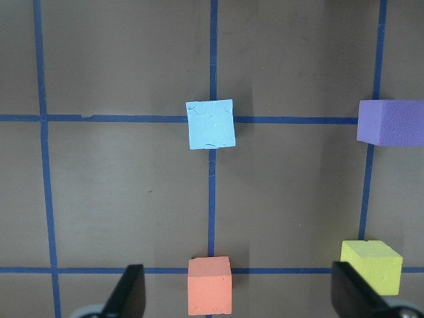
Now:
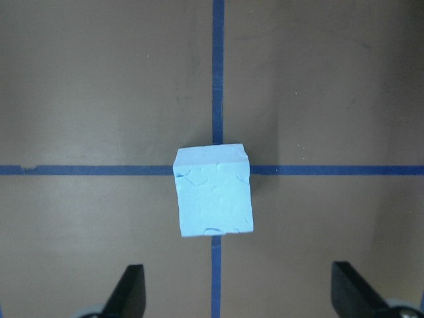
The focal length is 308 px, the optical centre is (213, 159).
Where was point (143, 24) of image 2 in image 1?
[168, 24]
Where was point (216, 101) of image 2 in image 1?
[212, 72]
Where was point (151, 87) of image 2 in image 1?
[171, 62]
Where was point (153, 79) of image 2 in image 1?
[172, 58]
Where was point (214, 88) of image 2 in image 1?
[211, 64]
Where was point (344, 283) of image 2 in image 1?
on the gripper
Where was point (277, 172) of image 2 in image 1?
[252, 121]
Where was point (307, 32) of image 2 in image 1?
[268, 30]
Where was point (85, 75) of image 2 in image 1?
[130, 55]
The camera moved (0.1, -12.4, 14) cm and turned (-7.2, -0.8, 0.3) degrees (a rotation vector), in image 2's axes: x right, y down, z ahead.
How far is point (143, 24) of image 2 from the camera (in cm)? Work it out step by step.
Match in image 1: (168, 24)
Lens distortion: small
Corrected for the turn = (168, 24) rotated by (7.2, 0.8, -0.3) degrees = (169, -25)
Parallax in y = -25 - 24 = -49 px
Pixels from centre = -25 - 159 = -184 px
Depth = (focal length * move down - pixels from centre * move ahead) / parallax = (308 * (-12.4) - (-184) * 14) / (-49) = (-3819.2 - (-2576)) / (-49) = -1243.2 / (-49) = 25.4 cm
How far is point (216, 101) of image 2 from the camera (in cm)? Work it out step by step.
Match in image 1: (212, 72)
Lens distortion: small
Corrected for the turn = (212, 72) rotated by (7.2, 0.8, -0.3) degrees = (216, 28)
Parallax in y = 28 - 101 = -73 px
Pixels from centre = 28 - 159 = -131 px
Depth = (focal length * move down - pixels from centre * move ahead) / parallax = (308 * (-12.4) - (-131) * 14) / (-73) = (-3819.2 - (-1834)) / (-73) = -1985.2 / (-73) = 27.2 cm
